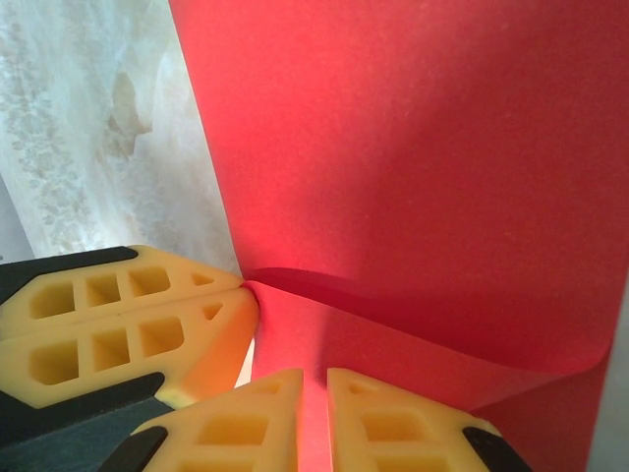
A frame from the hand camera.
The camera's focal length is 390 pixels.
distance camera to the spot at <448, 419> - 7 centimeters
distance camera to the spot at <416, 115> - 6 centimeters
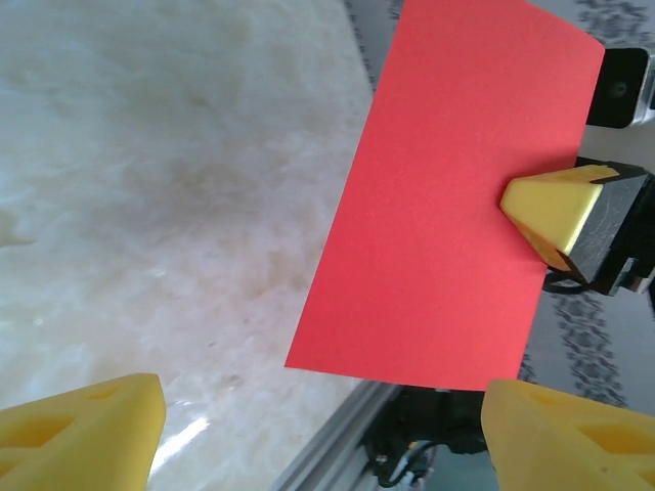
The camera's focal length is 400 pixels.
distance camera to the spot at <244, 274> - 39 centimeters
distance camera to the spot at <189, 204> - 36 centimeters
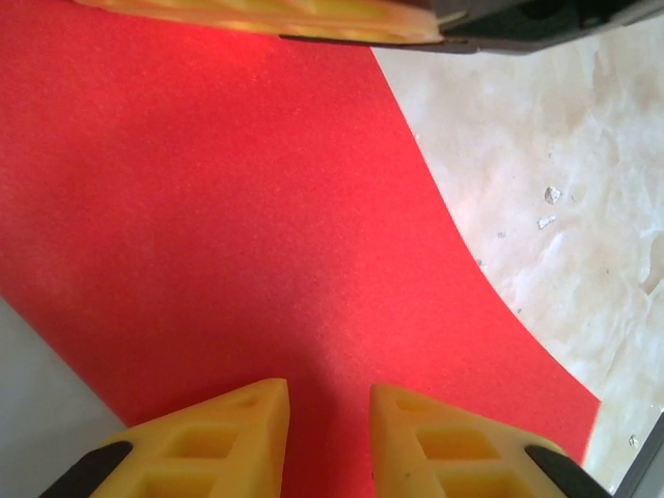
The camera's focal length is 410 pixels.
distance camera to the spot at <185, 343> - 8 centimeters
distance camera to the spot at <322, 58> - 9 centimeters
